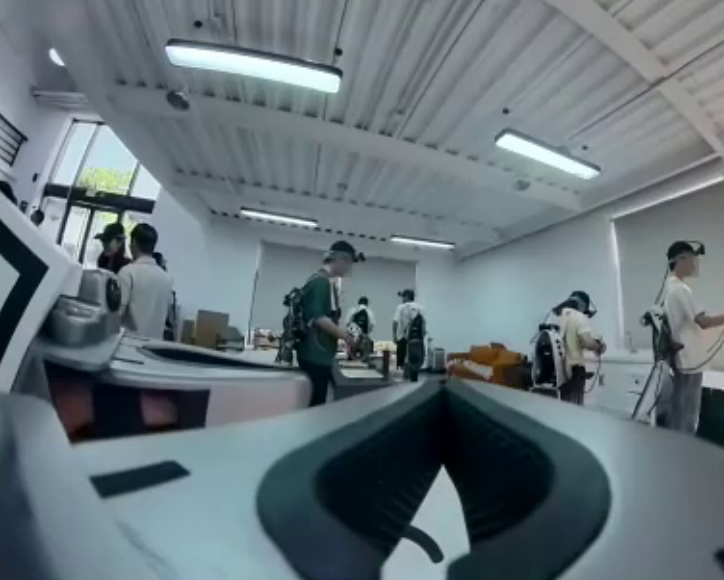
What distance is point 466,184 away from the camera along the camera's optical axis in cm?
333.8

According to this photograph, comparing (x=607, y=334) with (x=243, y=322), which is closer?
(x=607, y=334)

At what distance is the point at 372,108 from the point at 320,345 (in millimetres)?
1976

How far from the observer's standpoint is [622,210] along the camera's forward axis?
2610mm

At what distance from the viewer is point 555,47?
1.17 meters

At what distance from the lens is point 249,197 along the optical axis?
436.9 centimetres

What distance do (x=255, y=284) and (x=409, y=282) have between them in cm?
273.2

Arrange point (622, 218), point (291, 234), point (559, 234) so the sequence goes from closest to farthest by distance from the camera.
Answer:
1. point (622, 218)
2. point (559, 234)
3. point (291, 234)

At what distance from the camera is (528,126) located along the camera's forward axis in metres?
2.02

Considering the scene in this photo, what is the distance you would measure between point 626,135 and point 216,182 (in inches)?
207.47

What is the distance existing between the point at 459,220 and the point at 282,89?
355.7 centimetres

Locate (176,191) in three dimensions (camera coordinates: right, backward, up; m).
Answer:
(-3.160, -4.516, 1.469)

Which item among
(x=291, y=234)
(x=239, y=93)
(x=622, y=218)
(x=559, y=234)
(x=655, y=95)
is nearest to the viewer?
(x=655, y=95)

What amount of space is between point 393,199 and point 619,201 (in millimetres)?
3227

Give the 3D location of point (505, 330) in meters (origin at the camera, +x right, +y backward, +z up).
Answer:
(2.621, -5.013, -0.840)

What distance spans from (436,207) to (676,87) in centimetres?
347.2

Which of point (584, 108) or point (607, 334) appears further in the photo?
point (607, 334)

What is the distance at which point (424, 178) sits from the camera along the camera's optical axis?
336.1cm

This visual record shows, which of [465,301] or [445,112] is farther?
[465,301]

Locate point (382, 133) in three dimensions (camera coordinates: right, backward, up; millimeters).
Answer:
(139, -2566, 1500)

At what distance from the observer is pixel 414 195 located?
3.94m

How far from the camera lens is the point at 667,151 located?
1.68m

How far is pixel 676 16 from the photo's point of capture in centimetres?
54.4
